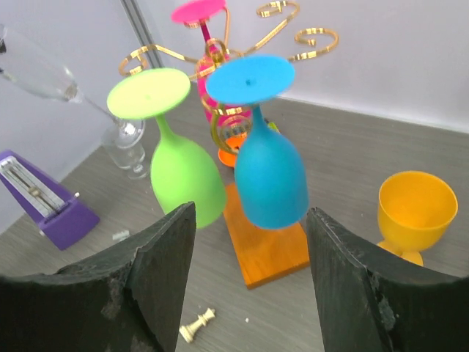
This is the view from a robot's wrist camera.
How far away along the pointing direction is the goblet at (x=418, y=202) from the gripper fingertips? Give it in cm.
About 16 centimetres.
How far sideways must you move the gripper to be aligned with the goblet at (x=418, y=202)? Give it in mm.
Should be 216 millimetres to the right.
